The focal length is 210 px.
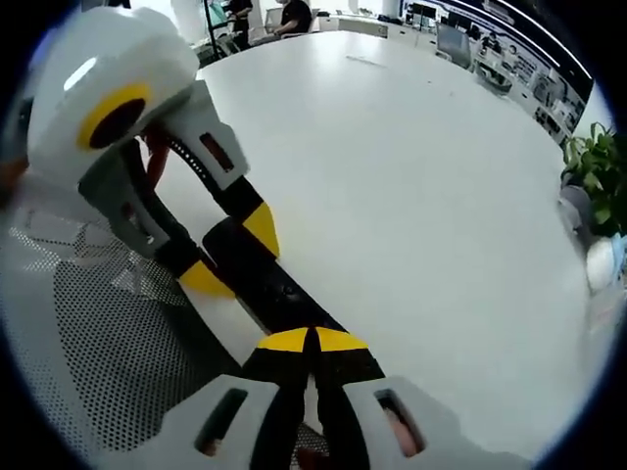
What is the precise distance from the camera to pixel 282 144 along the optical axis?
0.224 m

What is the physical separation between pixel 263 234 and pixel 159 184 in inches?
7.83

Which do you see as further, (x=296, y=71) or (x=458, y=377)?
(x=296, y=71)

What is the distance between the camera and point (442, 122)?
246 mm

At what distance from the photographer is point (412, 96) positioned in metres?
0.285

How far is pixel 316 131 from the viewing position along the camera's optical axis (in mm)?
233

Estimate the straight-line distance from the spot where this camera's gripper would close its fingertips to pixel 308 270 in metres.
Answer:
0.043

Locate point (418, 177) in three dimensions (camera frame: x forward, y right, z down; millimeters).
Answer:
(194, 114, -61)

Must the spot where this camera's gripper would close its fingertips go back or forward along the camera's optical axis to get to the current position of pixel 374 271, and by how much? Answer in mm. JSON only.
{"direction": "forward", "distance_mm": 26}

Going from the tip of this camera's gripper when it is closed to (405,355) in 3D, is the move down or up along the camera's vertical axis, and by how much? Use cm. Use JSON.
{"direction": "down", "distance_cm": 3.5}

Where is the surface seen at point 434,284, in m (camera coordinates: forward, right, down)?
(0.145, 0.101, 0.041)

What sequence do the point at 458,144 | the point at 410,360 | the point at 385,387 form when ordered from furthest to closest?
1. the point at 458,144
2. the point at 410,360
3. the point at 385,387

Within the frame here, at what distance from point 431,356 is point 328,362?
0.346 ft

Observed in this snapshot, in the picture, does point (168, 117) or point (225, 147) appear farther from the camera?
point (225, 147)

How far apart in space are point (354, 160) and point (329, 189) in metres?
0.050

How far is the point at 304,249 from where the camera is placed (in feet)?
0.543

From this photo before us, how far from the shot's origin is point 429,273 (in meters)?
0.149

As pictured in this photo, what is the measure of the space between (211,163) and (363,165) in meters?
0.155

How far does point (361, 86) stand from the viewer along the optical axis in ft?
0.975

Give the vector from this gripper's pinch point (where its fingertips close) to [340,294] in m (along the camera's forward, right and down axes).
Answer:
(0.020, 0.010, -0.011)

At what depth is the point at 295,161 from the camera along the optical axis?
0.210 metres

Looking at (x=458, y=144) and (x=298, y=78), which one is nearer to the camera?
(x=458, y=144)

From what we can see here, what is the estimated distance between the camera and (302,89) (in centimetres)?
29.6

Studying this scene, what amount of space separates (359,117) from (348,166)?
0.104m

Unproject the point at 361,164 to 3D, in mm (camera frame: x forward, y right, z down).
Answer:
(204, 52, -74)

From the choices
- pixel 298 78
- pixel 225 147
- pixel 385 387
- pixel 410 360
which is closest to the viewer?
pixel 385 387

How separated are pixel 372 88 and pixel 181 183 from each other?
1.142 feet
